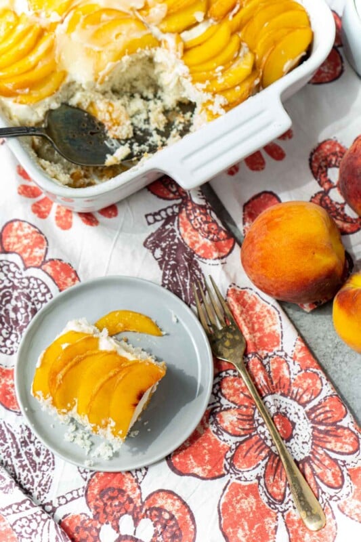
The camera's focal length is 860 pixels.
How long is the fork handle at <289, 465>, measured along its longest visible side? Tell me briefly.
Measured end to end, the fork handle at <289, 465> is approximately 5.1 inches.
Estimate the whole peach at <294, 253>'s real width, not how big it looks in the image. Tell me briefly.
The estimated width of the whole peach at <294, 253> is 3.0 inches.
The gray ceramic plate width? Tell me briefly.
Side to side, the width of the gray ceramic plate is about 5.7 inches.
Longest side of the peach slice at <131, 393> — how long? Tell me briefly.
The span of the peach slice at <131, 393> along its longest direction is 2.1 inches.
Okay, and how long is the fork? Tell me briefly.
From one end to the other, the fork is roughly 8.0 inches.
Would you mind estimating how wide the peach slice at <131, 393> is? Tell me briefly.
A gripper closing on the peach slice at <131, 393> needs an opening of about 0.8 inches.
